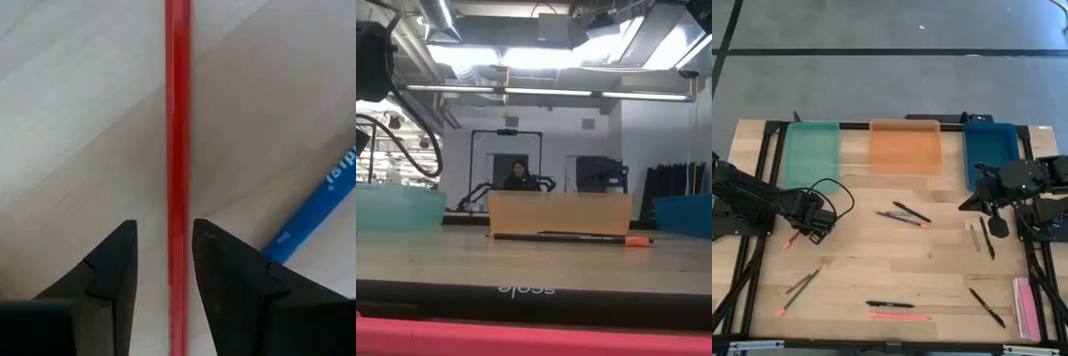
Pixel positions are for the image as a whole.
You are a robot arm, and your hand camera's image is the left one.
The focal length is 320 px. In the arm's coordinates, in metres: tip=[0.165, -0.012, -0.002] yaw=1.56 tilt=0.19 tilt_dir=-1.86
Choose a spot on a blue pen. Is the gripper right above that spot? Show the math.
Blue pen: at (353, 169)
Where the gripper would land: (165, 224)
Error right in the picture ~ 0.058 m
Error up in the picture ~ 0.025 m
Picture right, in the arm's axes = (cos(yaw), sin(yaw)) = (cos(1.56), sin(1.56)) = (0.011, 1.000)
Picture up, in the arm's axes = (-sin(yaw), cos(yaw)) = (-1.000, 0.011)
Move = error right * picture right + error up * picture up = 0.058 * (0.011, 1.000) + 0.025 * (-1.000, 0.011) = (-0.024, 0.058) m
New position = tip + move = (0.165, -0.012) + (-0.024, 0.058) = (0.141, 0.046) m
Distance to move = sqrt((-0.024)**2 + 0.058**2) = 0.063 m
Lined up (within 0.02 m)? 0.063 >= 0.02, so no
